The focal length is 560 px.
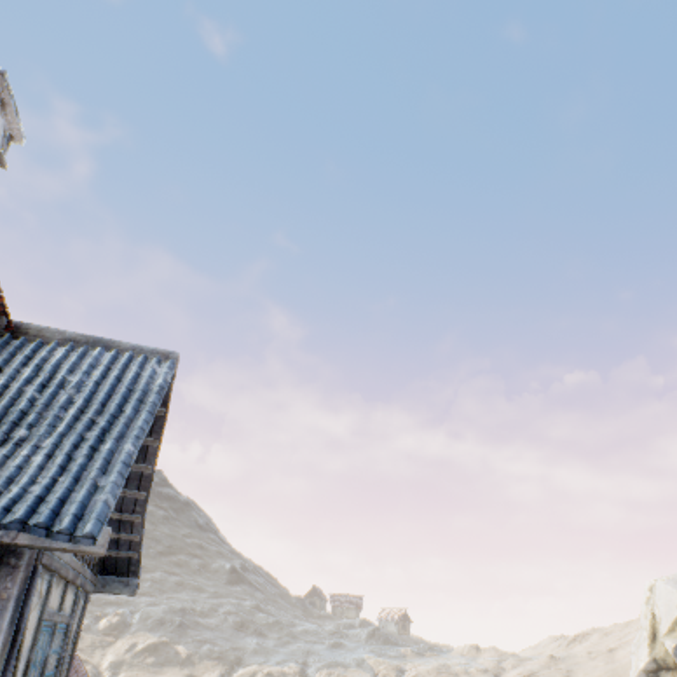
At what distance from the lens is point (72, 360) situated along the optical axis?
7.23 m

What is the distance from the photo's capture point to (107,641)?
59.8 m

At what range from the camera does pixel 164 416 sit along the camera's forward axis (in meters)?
8.13

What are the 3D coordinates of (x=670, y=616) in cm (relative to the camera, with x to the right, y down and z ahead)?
(1867, 1572, 2920)

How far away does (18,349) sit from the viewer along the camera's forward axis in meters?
7.22

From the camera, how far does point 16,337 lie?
754 centimetres

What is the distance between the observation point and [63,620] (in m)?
6.32

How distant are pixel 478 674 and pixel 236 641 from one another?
99.1 ft

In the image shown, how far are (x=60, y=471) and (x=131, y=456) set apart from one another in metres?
0.72

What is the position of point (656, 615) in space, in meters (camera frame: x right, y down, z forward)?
(19.17, 16.75, 31.33)

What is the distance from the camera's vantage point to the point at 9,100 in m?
10.3

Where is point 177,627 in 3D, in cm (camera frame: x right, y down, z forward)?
(-2010, 3635, 6637)

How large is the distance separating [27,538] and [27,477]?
2.79 feet

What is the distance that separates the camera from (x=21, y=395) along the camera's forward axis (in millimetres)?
6348

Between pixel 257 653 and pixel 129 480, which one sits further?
pixel 257 653

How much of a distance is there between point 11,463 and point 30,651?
1.84 meters

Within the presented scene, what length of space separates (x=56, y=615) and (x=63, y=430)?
208cm

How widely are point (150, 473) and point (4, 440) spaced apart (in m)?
2.83

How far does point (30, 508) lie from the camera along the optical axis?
4.55 meters
